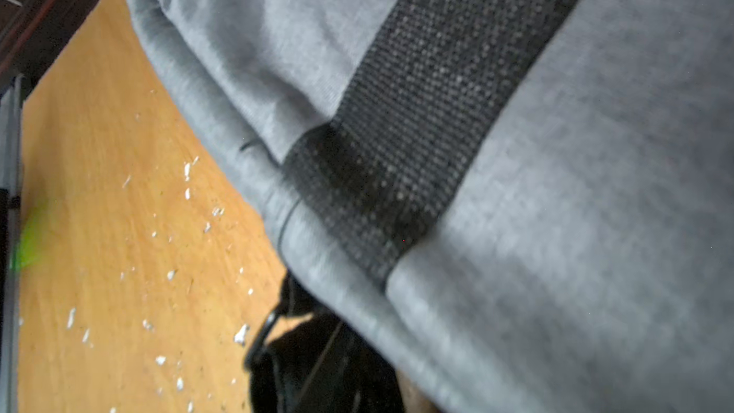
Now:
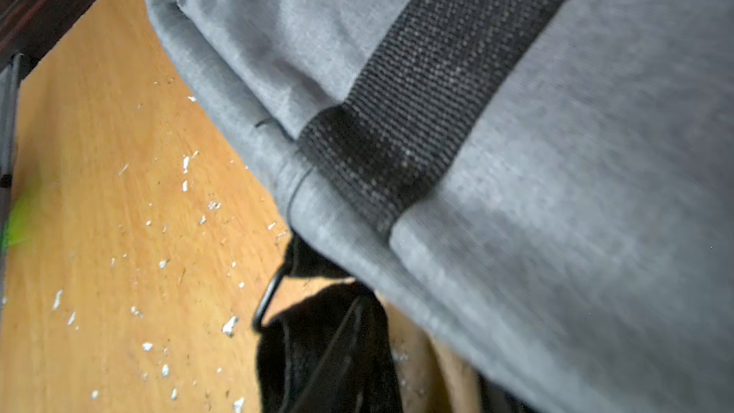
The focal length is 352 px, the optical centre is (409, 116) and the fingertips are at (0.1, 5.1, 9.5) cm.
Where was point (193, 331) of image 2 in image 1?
[205, 342]
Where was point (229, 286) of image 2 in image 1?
[238, 294]
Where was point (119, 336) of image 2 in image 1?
[132, 351]
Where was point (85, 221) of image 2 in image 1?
[92, 236]
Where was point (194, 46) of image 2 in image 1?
[178, 57]
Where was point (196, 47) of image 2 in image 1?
[180, 58]
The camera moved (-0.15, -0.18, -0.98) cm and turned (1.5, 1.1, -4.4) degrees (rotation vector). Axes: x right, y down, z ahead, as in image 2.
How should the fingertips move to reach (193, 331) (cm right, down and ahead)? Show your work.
In image 1: (205, 342)
Lens distortion: small
Without the rotation = (205, 342) rotated by (-1.5, -1.1, 4.4) degrees = (175, 341)
Disparity in x = 175 − 193 = -18 px
Pixels from centre = 175 − 409 = -234 px
Depth = (focal length × move right − pixels from centre × move ahead) ÷ disparity = (352 × (-0.15) − (-234) × (-0.98)) ÷ (-18) = (-52.8 − 229.32) ÷ (-18) = -282.12 ÷ (-18) = 15.7 cm
Right of the camera ≈ -9.7 cm
Down from the camera ≈ 9.0 cm
From the fingertips = (right, down, depth) − fingertips = (-9.7, 9.0, 15.7) − (0.1, 5.1, 9.5) = (-9.8, 3.9, 6.2) cm
Would closing now pinch that exact spot? no
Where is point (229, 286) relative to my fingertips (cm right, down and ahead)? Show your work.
In image 1: (238, 294)
Lens distortion: small, but non-square pixels can throw off triangulation
Depth ≈ 16.4 cm
Right of the camera ≈ -8.4 cm
Down from the camera ≈ 7.4 cm
From the fingertips = (right, down, depth) − fingertips = (-8.4, 7.4, 16.4) − (0.1, 5.1, 9.5) = (-8.5, 2.3, 6.9) cm
Would closing now pinch that exact spot? no
